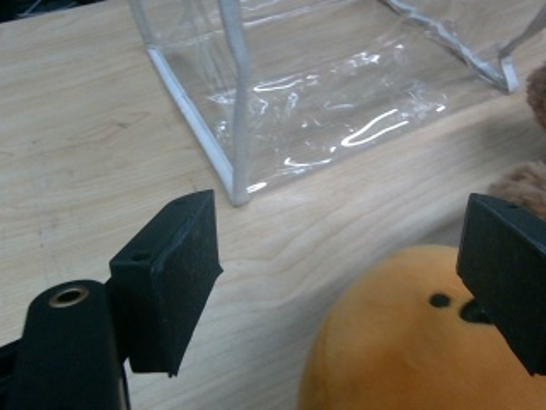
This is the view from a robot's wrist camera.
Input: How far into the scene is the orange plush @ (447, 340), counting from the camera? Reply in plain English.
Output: Looks like 10 centimetres.
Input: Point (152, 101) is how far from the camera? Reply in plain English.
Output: The camera is 31 centimetres from point (152, 101).
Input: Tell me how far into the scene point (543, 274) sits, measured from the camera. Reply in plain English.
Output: Around 7 centimetres.
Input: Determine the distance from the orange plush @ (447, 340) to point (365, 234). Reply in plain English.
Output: About 13 centimetres apart.
